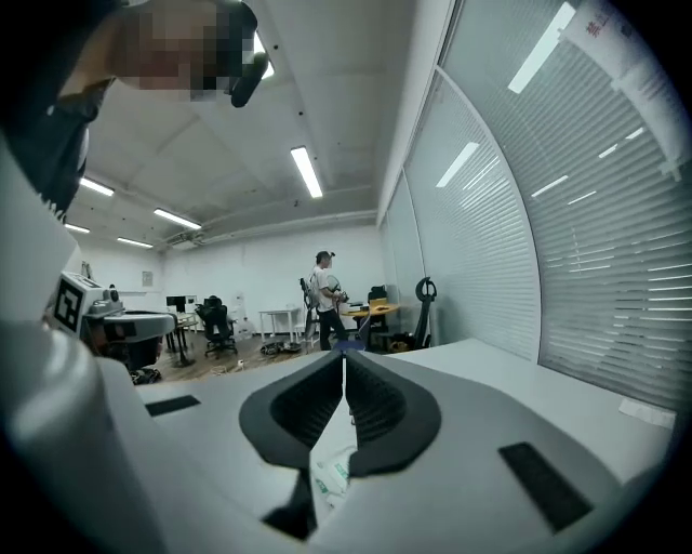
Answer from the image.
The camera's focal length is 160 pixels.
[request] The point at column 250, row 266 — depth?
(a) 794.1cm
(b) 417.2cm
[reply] b
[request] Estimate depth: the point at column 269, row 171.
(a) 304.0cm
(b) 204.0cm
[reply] a
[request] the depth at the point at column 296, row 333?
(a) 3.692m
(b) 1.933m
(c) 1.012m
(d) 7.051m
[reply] a
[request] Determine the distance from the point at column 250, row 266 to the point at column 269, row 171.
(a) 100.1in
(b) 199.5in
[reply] a
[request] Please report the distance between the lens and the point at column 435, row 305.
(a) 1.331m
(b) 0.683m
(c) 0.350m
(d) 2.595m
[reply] a
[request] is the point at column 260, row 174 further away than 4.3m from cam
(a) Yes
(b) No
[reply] b
